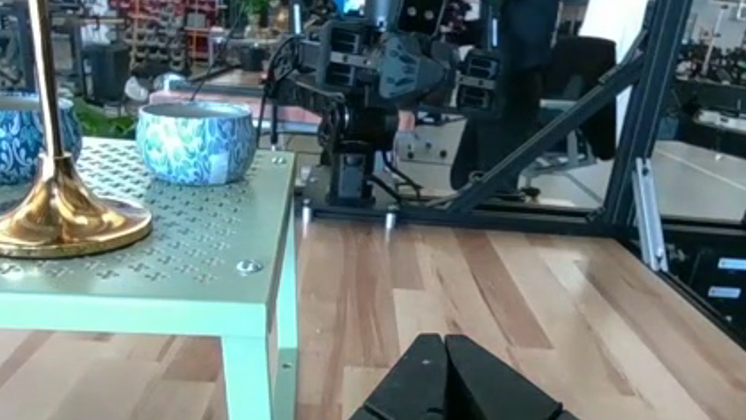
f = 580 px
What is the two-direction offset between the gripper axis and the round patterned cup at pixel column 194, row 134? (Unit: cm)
Left by 10.8 cm and up by 2.2 cm.
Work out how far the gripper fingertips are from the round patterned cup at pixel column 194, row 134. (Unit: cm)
Approximately 22.4 cm.
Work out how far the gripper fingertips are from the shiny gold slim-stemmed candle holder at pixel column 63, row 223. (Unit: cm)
Approximately 16.2 cm.
